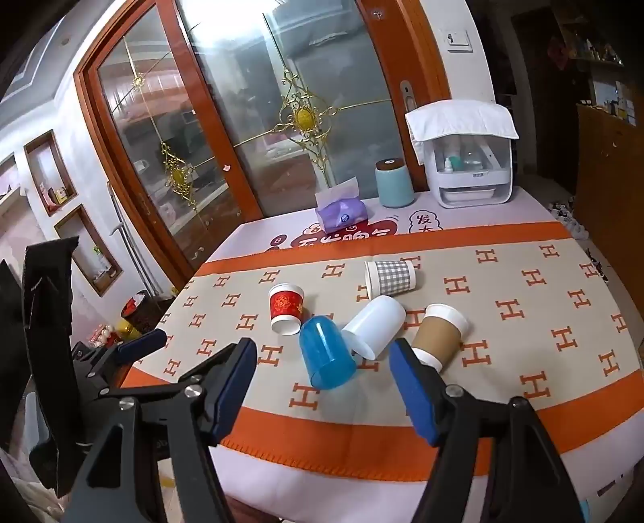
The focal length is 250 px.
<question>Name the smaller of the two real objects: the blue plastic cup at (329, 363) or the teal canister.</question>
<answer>blue plastic cup</answer>
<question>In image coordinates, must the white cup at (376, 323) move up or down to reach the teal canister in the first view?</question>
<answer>up</answer>
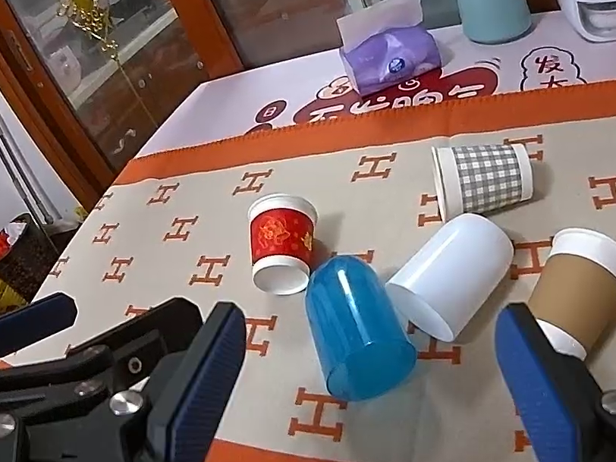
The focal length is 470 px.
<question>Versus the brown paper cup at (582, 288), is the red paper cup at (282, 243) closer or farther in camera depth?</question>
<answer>farther</answer>
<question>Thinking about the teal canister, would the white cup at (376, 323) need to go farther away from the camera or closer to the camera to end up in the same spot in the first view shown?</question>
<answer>farther</answer>
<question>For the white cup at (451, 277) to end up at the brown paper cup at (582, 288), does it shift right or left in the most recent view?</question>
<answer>right</answer>
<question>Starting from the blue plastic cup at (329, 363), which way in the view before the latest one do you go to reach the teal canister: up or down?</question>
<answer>up</answer>
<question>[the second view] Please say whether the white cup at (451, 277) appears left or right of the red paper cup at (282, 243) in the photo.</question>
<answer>right</answer>
